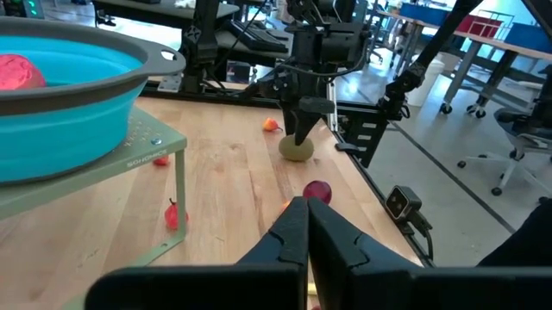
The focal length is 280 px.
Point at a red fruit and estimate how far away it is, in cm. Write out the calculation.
Position in the image: (316, 189)
Endpoints: (305, 186), (331, 194)
Apparent span = sqrt((331 - 305)^2 + (194 - 186)^2) = 27 px
Physical span ≈ 4.3 cm
Distance = focal length * physical span / apparent span = 280 * 4.3 / 27 = 44.6 cm
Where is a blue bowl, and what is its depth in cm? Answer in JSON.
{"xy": [64, 120], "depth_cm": 16.9}
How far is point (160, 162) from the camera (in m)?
0.487
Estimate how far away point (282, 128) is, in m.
0.690
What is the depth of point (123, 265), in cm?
31.9
